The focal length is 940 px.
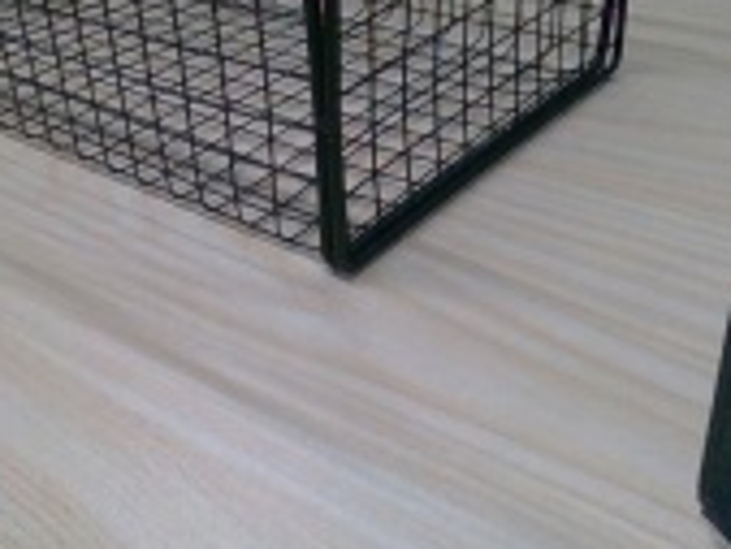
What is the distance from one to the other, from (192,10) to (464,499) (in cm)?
27.0

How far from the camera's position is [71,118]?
0.297 metres

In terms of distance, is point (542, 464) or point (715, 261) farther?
point (715, 261)

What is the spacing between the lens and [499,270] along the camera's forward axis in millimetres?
229

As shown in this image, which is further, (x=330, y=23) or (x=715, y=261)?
(x=715, y=261)

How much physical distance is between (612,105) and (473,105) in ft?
0.147

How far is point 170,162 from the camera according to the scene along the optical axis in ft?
0.902

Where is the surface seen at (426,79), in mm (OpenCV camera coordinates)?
(19, -65, 317)

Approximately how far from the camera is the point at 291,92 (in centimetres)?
31.1

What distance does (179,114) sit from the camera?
0.986ft

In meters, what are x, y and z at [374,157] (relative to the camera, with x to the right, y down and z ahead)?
(0.002, -0.031, 0.253)

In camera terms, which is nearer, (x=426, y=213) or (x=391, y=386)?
(x=391, y=386)

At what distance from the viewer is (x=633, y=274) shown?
8.92 inches

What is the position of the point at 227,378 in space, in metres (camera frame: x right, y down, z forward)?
(-0.030, 0.022, 0.198)

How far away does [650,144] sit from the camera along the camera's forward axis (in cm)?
27.7

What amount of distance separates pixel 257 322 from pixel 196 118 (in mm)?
108

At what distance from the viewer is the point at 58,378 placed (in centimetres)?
19.8

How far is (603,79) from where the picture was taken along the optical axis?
0.314 meters

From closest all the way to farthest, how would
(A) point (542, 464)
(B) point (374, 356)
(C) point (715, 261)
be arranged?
1. (A) point (542, 464)
2. (B) point (374, 356)
3. (C) point (715, 261)

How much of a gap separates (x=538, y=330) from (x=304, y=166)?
92 millimetres

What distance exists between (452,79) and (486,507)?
18.1cm

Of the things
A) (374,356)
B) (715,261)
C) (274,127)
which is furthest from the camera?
(274,127)

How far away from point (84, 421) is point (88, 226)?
0.077 metres
